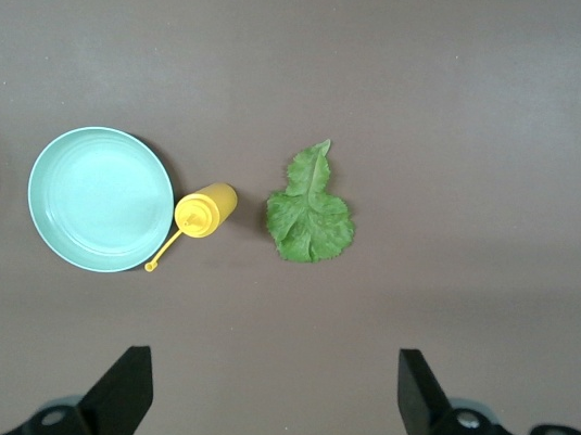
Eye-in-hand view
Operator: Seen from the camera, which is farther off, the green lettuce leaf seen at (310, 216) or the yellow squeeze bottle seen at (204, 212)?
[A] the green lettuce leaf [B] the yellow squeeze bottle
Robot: [A]
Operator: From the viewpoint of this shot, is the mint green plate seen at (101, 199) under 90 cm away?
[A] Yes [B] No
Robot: [A]
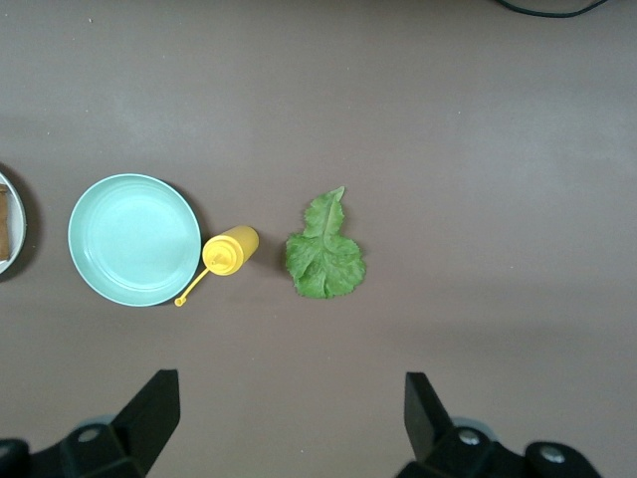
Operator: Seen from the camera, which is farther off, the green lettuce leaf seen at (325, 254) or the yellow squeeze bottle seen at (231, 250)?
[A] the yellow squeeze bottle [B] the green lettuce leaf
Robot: [B]
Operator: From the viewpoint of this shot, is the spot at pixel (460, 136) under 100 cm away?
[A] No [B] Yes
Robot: [B]
